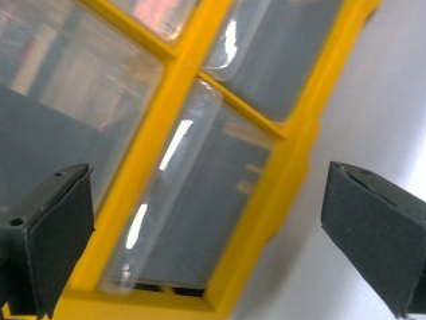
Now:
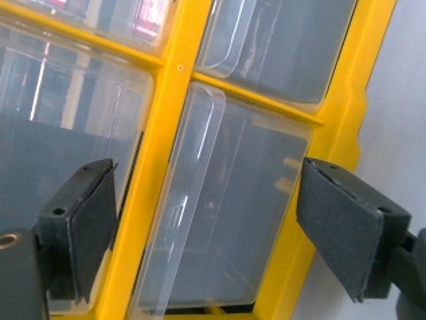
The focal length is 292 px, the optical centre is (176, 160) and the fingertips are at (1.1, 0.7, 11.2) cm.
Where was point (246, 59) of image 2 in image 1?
[242, 69]
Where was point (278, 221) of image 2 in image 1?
[236, 218]
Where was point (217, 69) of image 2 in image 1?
[217, 71]
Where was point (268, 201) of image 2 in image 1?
[229, 199]
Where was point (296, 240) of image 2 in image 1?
[249, 237]
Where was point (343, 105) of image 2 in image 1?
[303, 126]
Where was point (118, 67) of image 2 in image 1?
[135, 52]
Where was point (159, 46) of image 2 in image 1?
[176, 39]
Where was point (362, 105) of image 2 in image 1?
[316, 128]
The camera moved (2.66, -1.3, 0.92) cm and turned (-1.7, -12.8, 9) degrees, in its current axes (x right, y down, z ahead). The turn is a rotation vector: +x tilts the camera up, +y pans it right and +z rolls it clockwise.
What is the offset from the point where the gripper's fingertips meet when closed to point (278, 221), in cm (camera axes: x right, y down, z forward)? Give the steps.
Match in image 1: (236, 218)
Lens distortion: small
With the camera's turn undone = (236, 218) rotated by (1.7, 12.8, -9) degrees = (316, 197)
Shift in x = 316 - 278 = 38 px
Pixels from centre = 316 - 176 = 140 px
Depth = (focal length * move right - pixels from centre * move ahead) / shift = (292 * 2.66 - 140 * 0.92) / 38 = (776.72 - 128.8) / 38 = 647.92 / 38 = 17.1 cm
Right of the camera = (x - centre x) * depth / focal length = (278 - 176) * 17.1 / 292 = 6.0 cm
Down from the camera = (y - centre y) * depth / focal length = (221 - 160) * 17.1 / 292 = 3.6 cm
From the fingertips = (right, down, depth) - fingertips = (6.0, 3.6, 17.1) - (1.1, 0.7, 11.2) = (4.9, 2.9, 5.9) cm
Would closing now pinch that exact spot? no
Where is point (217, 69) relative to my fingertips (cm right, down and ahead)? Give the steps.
Match in image 1: (217, 71)
Lens distortion: small
With the camera's turn undone = (217, 71) rotated by (1.7, 12.8, -9) degrees = (271, 45)
Shift in x = 271 - 217 = 54 px
Pixels from centre = 271 - 176 = 95 px
Depth = (focal length * move right - pixels from centre * move ahead) / shift = (292 * 2.66 - 95 * 0.92) / 54 = (776.72 - 87.4) / 54 = 689.32 / 54 = 12.8 cm
Right of the camera = (x - centre x) * depth / focal length = (217 - 176) * 12.8 / 292 = 1.8 cm
Down from the camera = (y - centre y) * depth / focal length = (69 - 160) * 12.8 / 292 = -4.0 cm
From the fingertips = (right, down, depth) - fingertips = (1.8, -4.0, 12.8) - (1.1, 0.7, 11.2) = (0.7, -4.7, 1.6) cm
Would closing now pinch that exact spot? no
